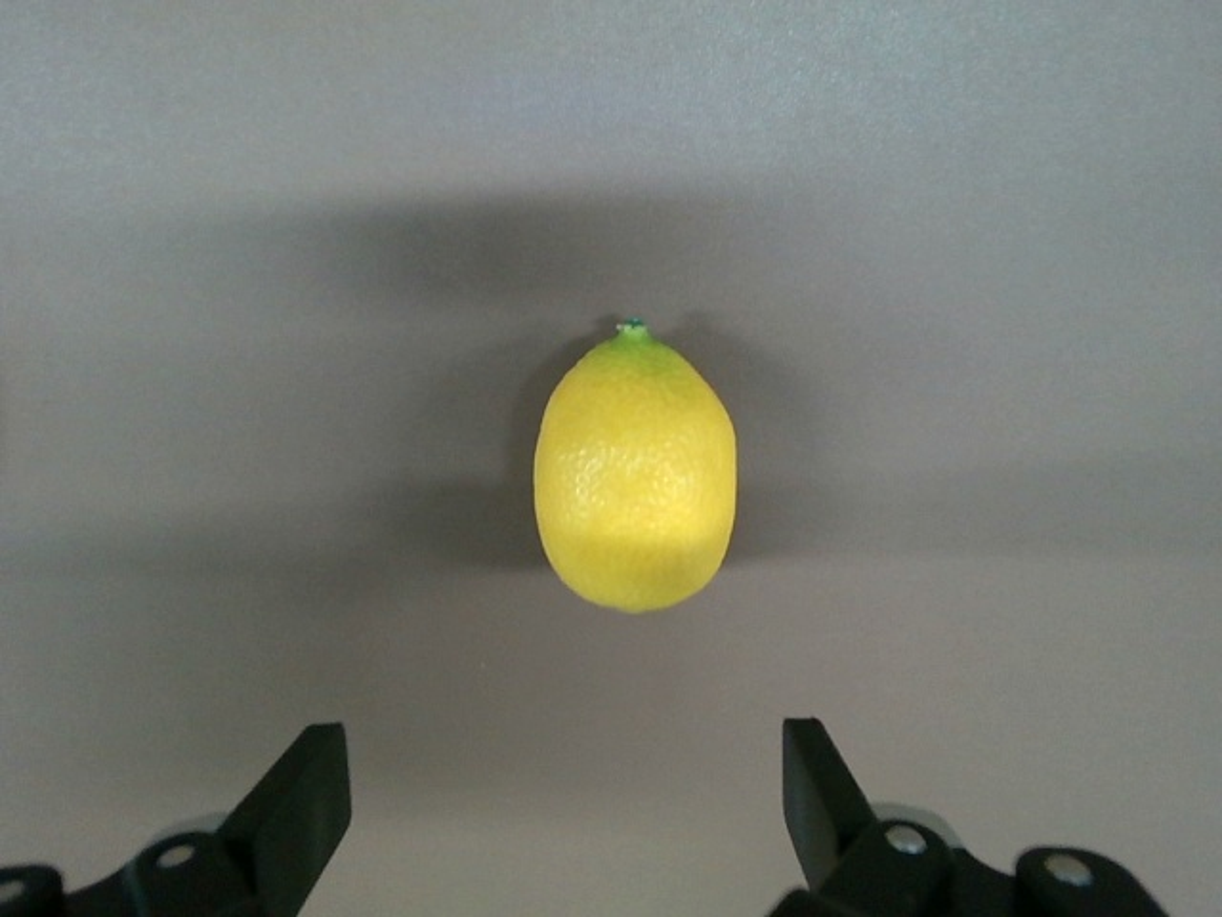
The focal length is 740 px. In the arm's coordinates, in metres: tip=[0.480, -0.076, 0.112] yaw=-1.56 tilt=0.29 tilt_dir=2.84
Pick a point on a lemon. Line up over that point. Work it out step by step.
Lemon: pixel (634, 453)
Where the gripper would land: (595, 581)
Gap right in the image ≈ 0.011 m
Gap up in the image ≈ 0.042 m
Image right, in the arm's axes = (cos(yaw), sin(yaw)) = (cos(-1.56), sin(-1.56)) = (0.011, -1.000)
Image up, in the arm's axes = (-sin(yaw), cos(yaw)) = (1.000, 0.011)
Move = gap right · image right + gap up · image up = 0.011 · (0.011, -1.000) + 0.042 · (1.000, 0.011) = (0.042, -0.011) m
New position = tip + move = (0.480, -0.076) + (0.042, -0.011) = (0.522, -0.087) m
Distance to move = √(0.042² + (-0.011)²) = 0.043 m
Lined up before the move (within 0.02 m)? 0.043 ≥ 0.02, so no
